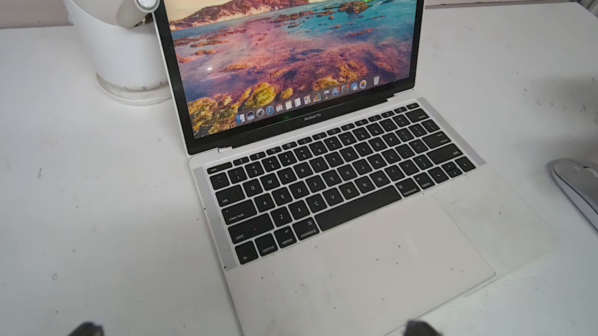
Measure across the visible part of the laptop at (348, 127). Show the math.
Physical size: about 30.9 cm
Edge pixels: (189, 156), (438, 111)
Size in pixels = sqrt((438 - 189)^2 + (156 - 111)^2) = 253 px
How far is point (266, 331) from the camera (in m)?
0.250
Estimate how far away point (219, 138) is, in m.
0.338
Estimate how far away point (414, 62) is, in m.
0.383
